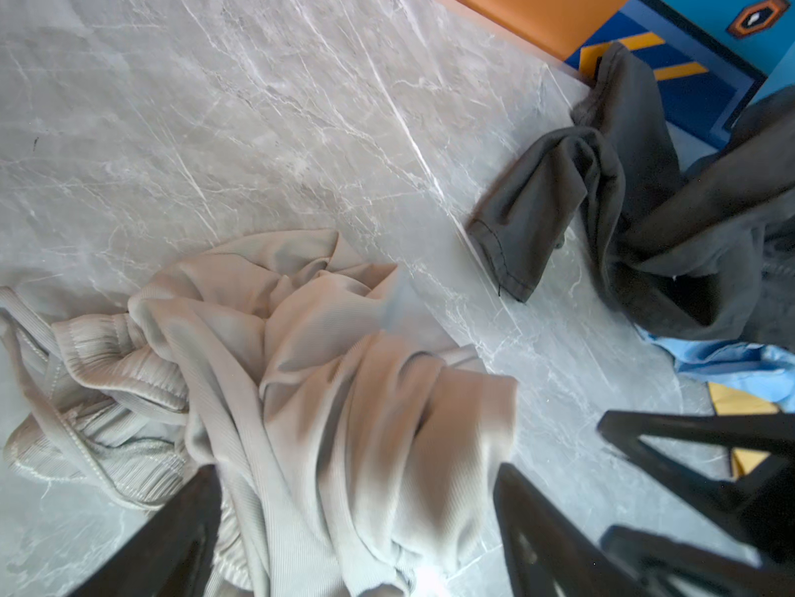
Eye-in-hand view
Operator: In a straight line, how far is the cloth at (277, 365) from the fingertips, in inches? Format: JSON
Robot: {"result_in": 2.8}
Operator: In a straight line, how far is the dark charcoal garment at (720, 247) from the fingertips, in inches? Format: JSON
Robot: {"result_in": 15.3}
